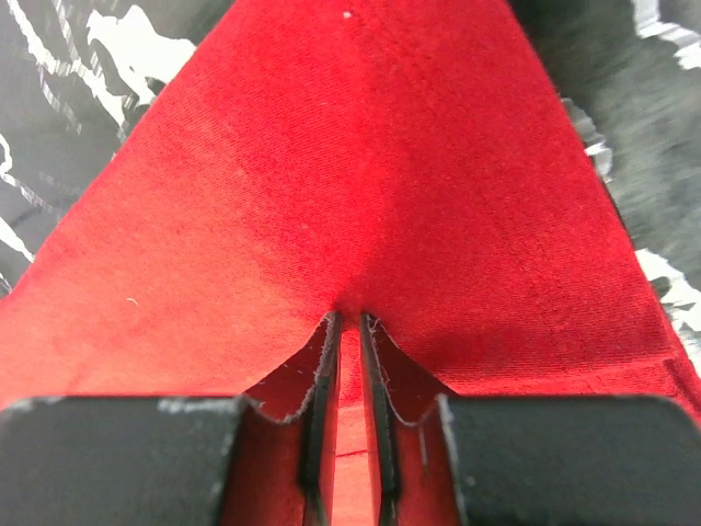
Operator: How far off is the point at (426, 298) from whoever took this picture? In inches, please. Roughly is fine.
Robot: 5in
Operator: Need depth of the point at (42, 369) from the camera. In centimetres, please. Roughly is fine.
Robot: 22cm
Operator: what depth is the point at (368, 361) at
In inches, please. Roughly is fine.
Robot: 4in
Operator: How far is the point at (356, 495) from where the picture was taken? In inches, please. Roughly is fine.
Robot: 8in
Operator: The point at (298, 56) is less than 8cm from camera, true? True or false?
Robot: false
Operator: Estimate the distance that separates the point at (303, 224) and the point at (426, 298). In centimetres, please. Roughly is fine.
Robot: 4cm
